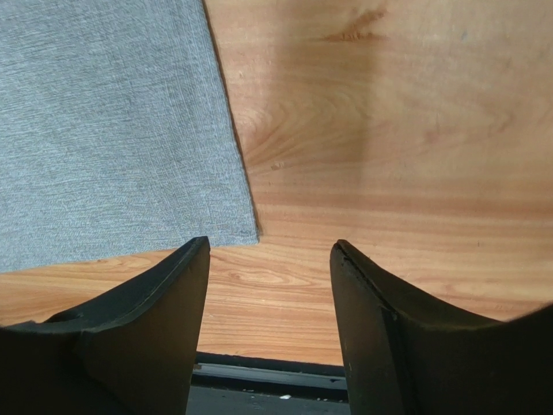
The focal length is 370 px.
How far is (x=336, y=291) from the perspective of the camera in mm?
130

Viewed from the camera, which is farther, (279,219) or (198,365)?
(198,365)

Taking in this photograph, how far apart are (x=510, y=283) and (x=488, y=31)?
0.407 feet

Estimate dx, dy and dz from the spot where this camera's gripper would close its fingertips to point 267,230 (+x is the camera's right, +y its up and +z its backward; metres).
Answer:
(-0.001, 0.005, -0.047)

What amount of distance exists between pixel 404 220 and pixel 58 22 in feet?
0.588

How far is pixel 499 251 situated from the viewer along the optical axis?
0.181 m

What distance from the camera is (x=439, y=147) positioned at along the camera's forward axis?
159 millimetres

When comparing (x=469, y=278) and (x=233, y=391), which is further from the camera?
(x=233, y=391)

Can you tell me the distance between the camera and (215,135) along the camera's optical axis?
0.566 ft

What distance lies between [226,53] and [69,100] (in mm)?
82

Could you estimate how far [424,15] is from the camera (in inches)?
5.31

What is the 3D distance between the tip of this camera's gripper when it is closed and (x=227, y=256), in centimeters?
6.6

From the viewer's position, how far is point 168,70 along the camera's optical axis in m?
0.159

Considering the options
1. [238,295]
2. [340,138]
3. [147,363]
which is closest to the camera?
[147,363]

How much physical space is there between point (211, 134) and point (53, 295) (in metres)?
0.179

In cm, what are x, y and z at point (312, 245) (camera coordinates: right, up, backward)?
(1.9, -2.0, -19.7)

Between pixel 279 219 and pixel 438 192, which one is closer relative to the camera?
pixel 438 192

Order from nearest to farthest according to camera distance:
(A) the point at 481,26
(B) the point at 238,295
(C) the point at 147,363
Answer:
(C) the point at 147,363 → (A) the point at 481,26 → (B) the point at 238,295

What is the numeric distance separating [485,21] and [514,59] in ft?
0.060

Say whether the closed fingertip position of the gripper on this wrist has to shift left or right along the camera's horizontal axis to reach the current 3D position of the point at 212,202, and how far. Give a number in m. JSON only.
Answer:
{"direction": "left", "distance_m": 0.030}

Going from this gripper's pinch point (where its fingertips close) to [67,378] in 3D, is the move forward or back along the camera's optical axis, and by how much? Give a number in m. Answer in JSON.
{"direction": "back", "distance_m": 0.097}

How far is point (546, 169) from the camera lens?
6.18 inches

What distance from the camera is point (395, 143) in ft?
0.529

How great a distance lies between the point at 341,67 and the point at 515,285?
0.465 ft

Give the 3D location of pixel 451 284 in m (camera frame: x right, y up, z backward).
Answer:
(0.092, -0.040, -0.196)

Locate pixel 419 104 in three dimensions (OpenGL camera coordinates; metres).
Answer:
(0.058, 0.042, -0.151)

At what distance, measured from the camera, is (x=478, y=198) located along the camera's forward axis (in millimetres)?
169
